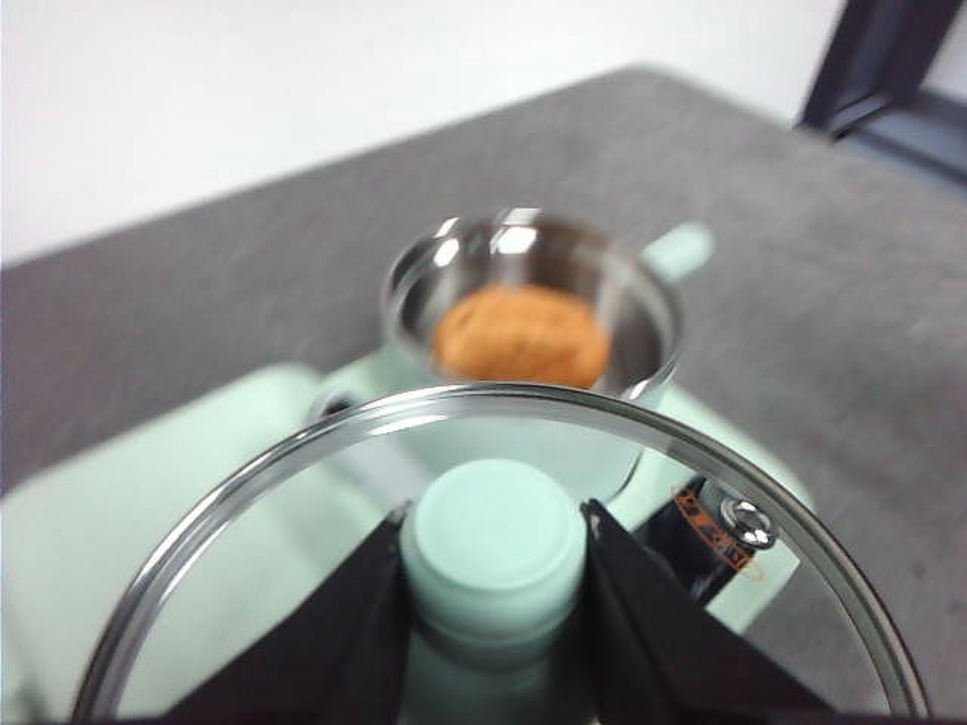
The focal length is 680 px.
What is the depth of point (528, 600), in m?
0.101
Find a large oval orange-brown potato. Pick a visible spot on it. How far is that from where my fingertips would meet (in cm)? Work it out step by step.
Where the fingertips would meet: pixel (500, 528), depth ≈ 12.3 cm
Large oval orange-brown potato: pixel (535, 333), depth ≈ 34.6 cm
Ahead = object depth - fingertip depth = 34.6 - 12.3 = 22.3 cm
Right of the fingertips ≈ 2.0 cm
Down from the fingertips ≈ -4.5 cm
Straight-line distance = √(ahead² + right² + down²) = √(22.3² + 2.0² + (-4.5)²) = 22.8 cm
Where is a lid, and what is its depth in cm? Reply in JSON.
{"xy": [263, 539], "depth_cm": 30.5}
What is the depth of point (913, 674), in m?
0.129
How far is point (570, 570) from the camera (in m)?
0.105
